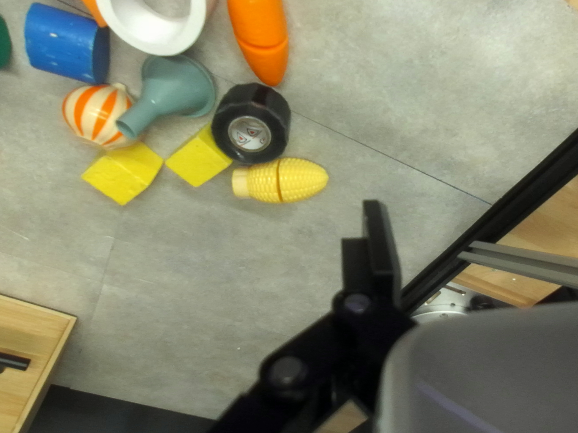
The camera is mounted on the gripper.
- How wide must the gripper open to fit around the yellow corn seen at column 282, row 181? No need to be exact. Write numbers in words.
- Four centimetres.
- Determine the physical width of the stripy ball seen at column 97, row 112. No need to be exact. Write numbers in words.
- Four centimetres.
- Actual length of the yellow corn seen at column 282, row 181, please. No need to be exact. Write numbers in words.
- Eight centimetres.
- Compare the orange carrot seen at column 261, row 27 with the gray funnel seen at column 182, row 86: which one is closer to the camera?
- The orange carrot.
